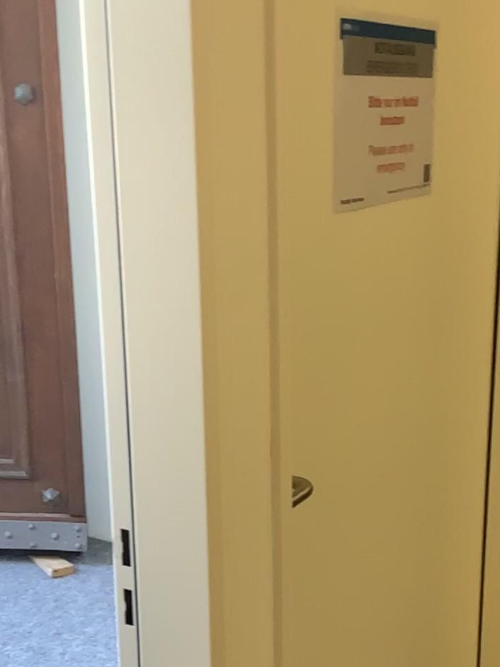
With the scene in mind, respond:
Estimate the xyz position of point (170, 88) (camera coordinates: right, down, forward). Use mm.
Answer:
(-81, -252, 1179)

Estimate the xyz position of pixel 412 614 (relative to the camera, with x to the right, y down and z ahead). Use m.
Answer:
(0.34, 0.59, 2.30)

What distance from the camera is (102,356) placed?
1.33 meters

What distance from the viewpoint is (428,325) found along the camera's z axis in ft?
7.08

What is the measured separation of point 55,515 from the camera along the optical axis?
370 cm

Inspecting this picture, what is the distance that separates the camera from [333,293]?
1774mm

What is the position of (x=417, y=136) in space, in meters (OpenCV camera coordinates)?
(0.30, -0.35, 2.01)

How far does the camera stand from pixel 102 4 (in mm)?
1226

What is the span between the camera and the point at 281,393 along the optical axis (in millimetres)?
1487

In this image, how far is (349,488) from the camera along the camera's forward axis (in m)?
1.92

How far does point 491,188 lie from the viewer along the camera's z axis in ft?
7.73

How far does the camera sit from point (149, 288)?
4.10ft
